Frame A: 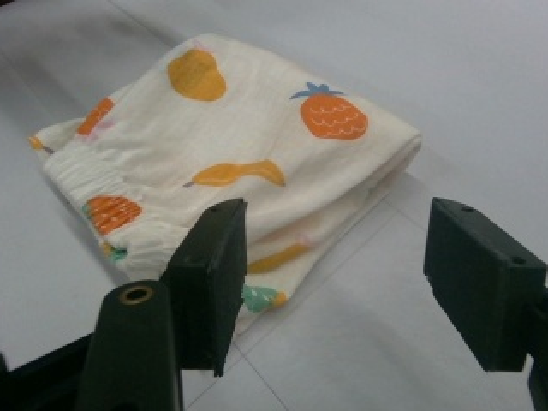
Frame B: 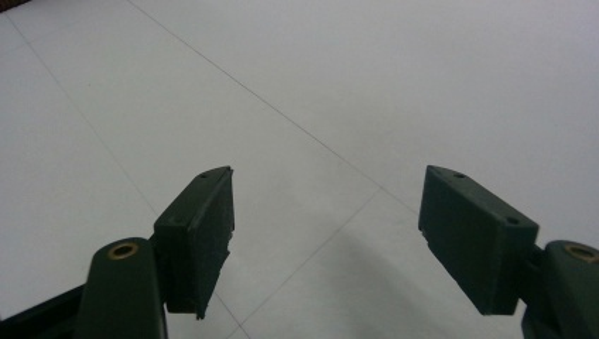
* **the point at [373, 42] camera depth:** 8.9 inches
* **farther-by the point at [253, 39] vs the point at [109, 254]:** 6.9 inches
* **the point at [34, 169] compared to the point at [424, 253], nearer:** The point at [424, 253]
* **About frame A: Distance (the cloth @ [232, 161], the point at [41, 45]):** 9.0 inches
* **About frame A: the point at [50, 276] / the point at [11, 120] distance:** 5.1 inches
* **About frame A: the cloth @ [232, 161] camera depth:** 6.7 inches
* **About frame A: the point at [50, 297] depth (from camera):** 6.9 inches
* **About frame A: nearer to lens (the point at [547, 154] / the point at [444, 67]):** The point at [547, 154]
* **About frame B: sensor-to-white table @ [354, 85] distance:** 8.0 inches
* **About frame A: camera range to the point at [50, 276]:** 7.1 inches
